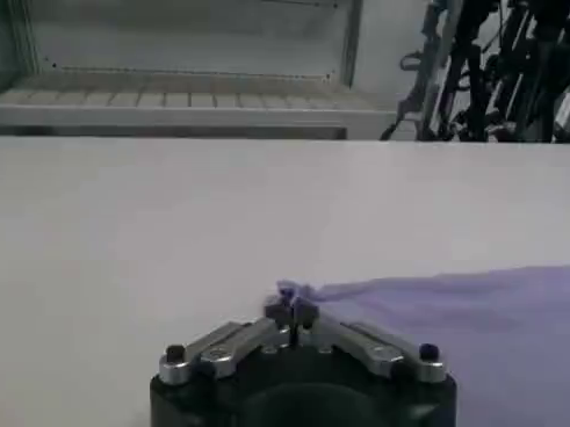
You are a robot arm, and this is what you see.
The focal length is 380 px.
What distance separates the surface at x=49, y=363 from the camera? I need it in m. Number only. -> 0.183
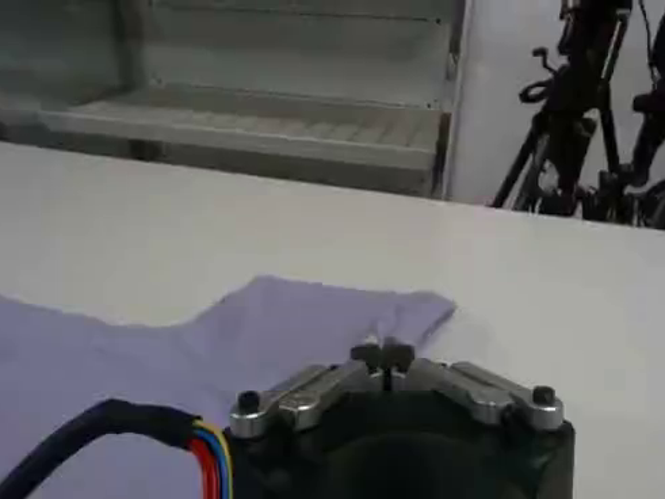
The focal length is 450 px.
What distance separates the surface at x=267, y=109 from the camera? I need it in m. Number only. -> 1.138
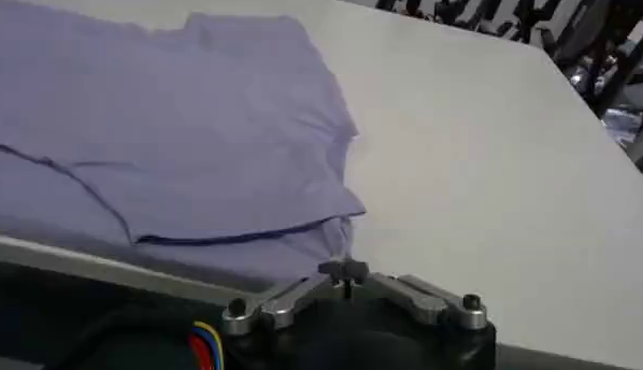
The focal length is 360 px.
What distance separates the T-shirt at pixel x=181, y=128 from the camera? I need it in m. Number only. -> 0.331
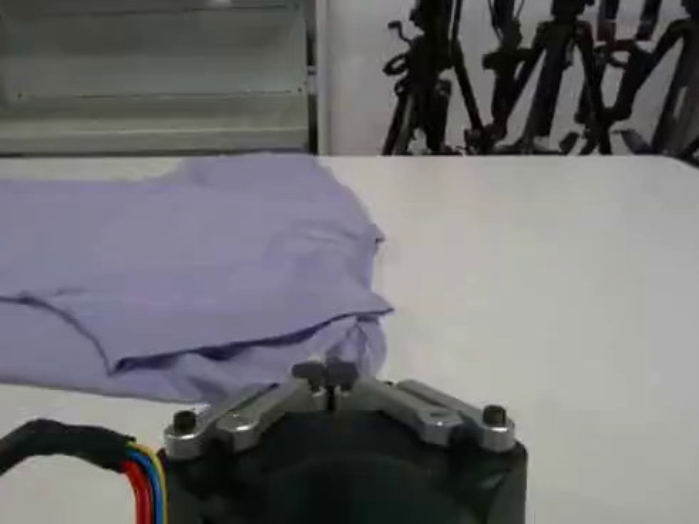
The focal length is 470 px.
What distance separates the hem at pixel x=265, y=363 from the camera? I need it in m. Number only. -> 0.250
